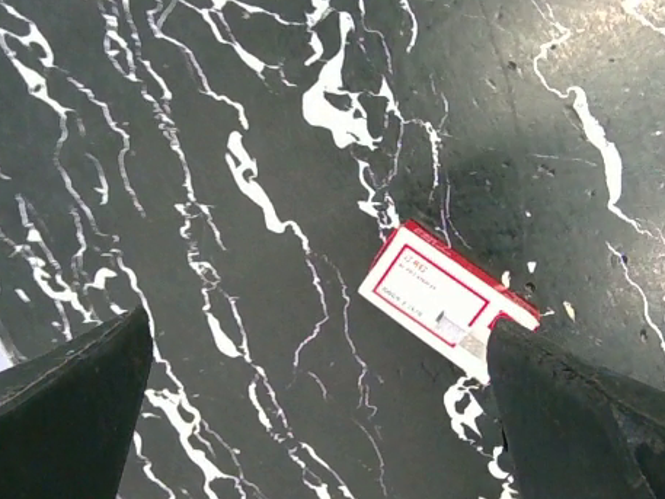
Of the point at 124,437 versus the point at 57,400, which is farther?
the point at 124,437

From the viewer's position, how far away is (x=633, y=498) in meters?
0.078

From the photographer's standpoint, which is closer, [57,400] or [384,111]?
[57,400]

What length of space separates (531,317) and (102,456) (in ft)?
0.572

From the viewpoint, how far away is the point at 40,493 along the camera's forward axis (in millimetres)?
90

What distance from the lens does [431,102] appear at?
242 millimetres

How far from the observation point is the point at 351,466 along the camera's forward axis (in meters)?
0.290

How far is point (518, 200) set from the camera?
0.239m

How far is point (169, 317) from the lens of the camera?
1.004 feet

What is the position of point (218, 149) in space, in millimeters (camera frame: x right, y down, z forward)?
(-55, -49, 276)

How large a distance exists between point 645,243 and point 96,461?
8.33 inches

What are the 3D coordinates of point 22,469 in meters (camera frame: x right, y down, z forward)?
(-0.047, 0.034, 0.085)

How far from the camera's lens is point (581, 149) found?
0.228 metres

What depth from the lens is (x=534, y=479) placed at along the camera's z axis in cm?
11.3

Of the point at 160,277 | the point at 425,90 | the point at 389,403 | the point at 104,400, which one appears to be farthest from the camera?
the point at 160,277

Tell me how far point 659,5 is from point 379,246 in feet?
0.467

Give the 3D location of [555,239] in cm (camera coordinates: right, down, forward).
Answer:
(9.2, -0.4, 23.8)

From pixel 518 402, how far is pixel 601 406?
0.037m

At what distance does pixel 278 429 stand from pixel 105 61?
0.685ft

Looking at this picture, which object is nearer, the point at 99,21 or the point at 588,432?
the point at 588,432

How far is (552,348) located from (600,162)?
0.455 ft

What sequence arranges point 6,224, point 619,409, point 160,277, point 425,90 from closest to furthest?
point 619,409
point 425,90
point 160,277
point 6,224

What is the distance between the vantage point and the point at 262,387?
297 mm
